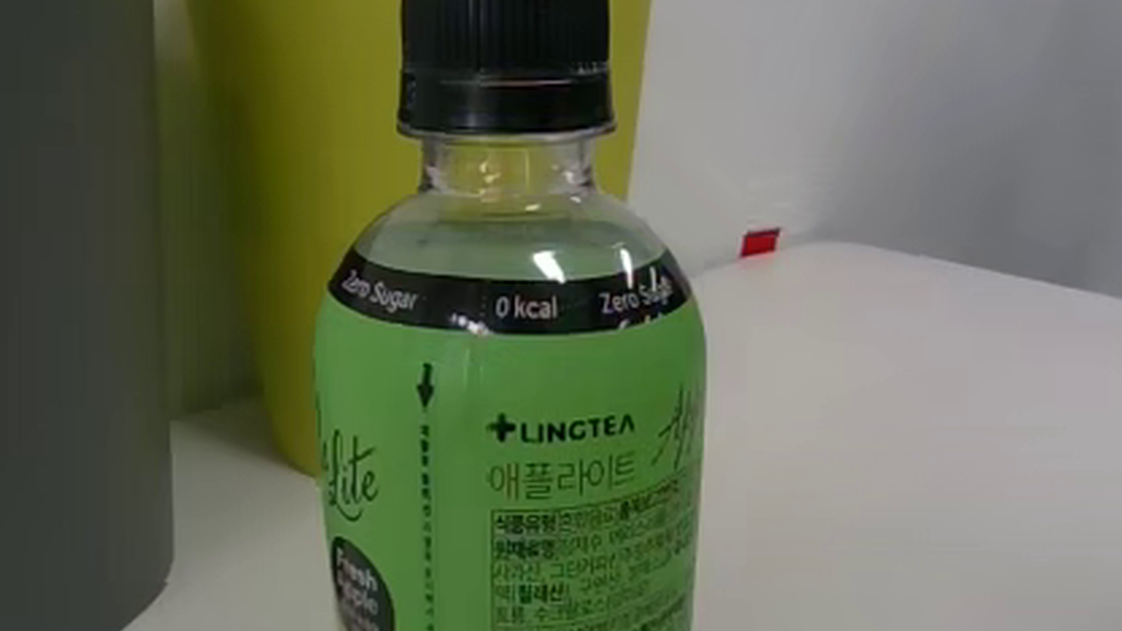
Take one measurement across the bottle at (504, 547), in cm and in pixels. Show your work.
Real size ≈ 5.8 cm
Endpoints: (330, 547), (694, 547)
Apparent size = 694 − 330 = 364 px
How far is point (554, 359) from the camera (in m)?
0.144
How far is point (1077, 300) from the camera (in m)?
0.706
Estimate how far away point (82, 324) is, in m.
0.315
